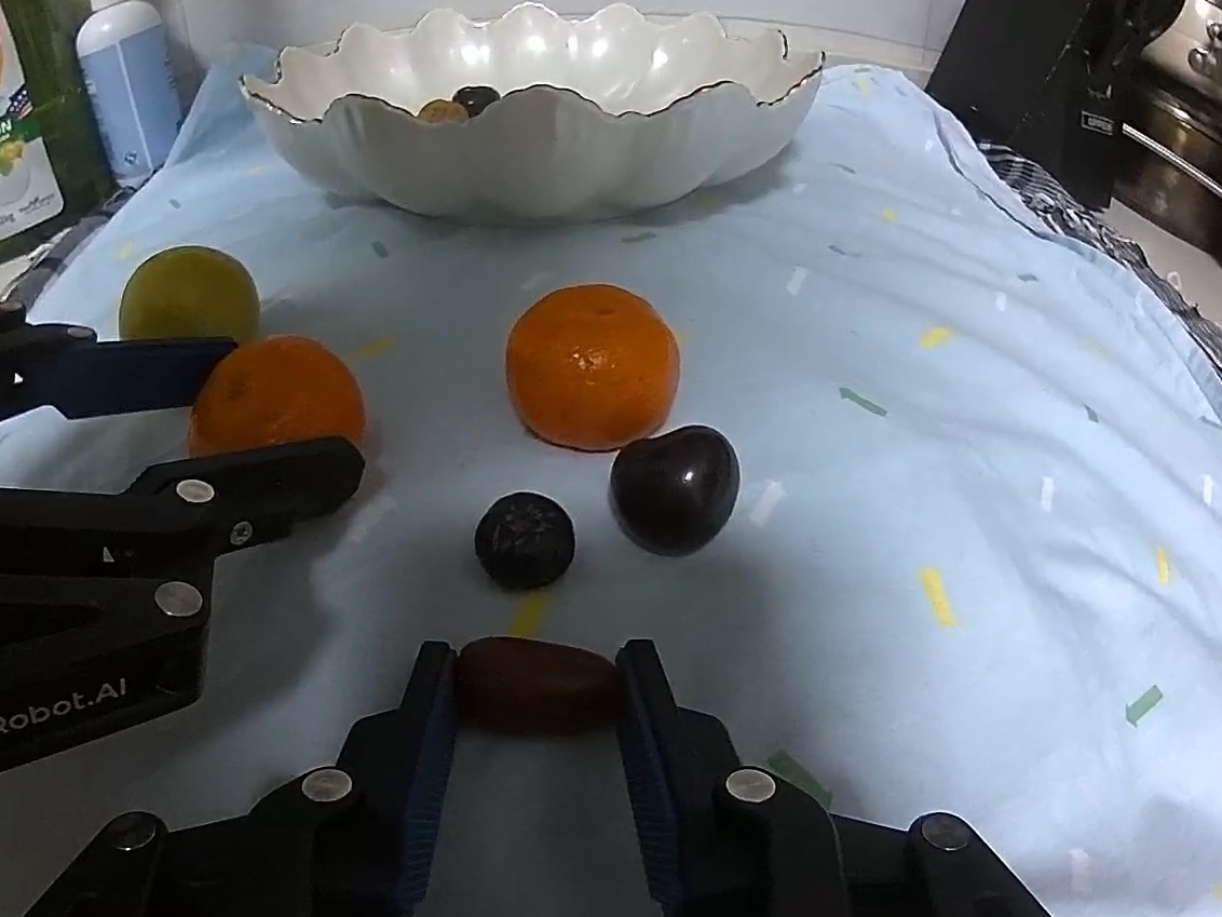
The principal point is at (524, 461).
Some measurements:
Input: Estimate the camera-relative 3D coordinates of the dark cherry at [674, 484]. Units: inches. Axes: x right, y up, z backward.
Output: (1.1, 0.0, -5.4)
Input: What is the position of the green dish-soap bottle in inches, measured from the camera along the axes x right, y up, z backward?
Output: (-12.4, 8.1, -10.8)
